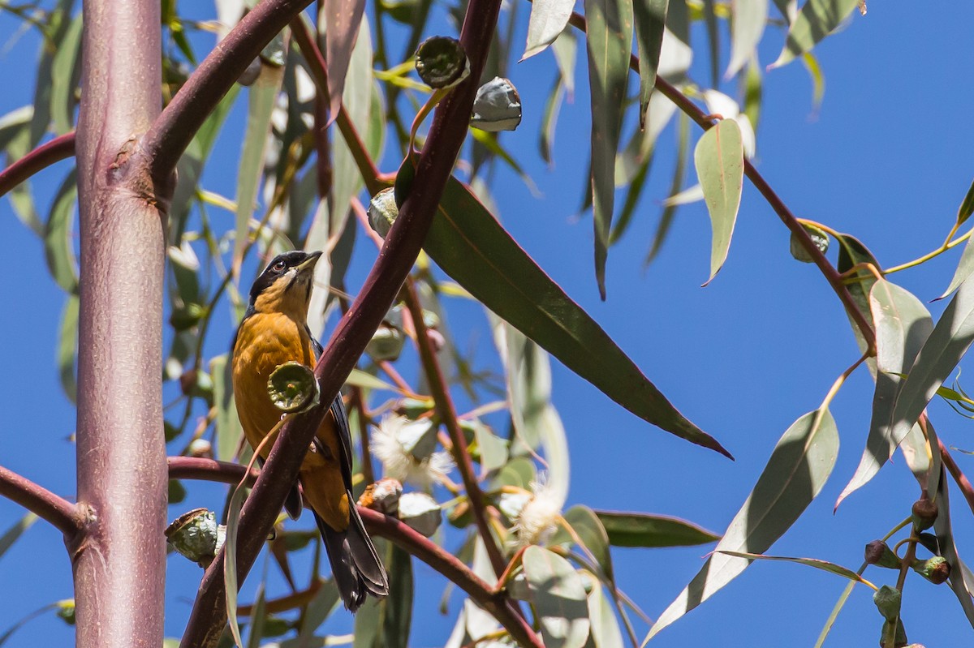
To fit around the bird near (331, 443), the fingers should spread 4 cm.
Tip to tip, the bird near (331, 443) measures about 15 cm.
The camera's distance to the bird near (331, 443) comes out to 77 cm.
